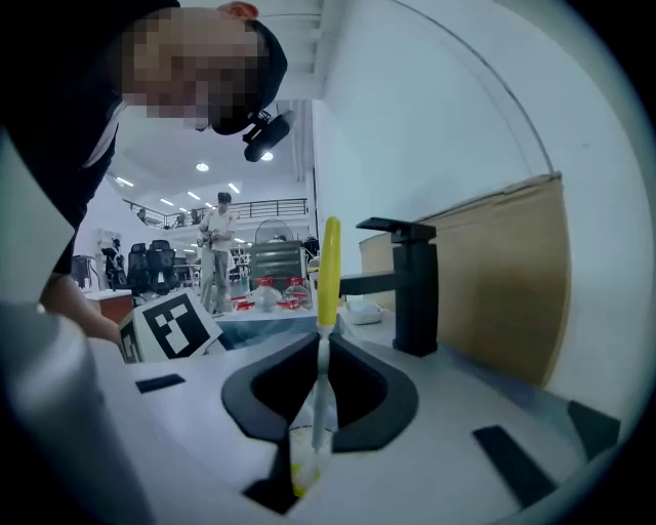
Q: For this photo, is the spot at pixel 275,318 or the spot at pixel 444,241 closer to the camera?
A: spot at pixel 444,241
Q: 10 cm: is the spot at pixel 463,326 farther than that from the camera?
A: Yes
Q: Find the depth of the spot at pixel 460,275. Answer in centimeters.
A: 18.2
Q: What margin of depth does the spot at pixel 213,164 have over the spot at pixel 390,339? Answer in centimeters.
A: 467.1
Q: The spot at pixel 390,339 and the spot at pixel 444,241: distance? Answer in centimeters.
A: 17.8
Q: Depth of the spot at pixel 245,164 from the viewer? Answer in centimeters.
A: 523.8
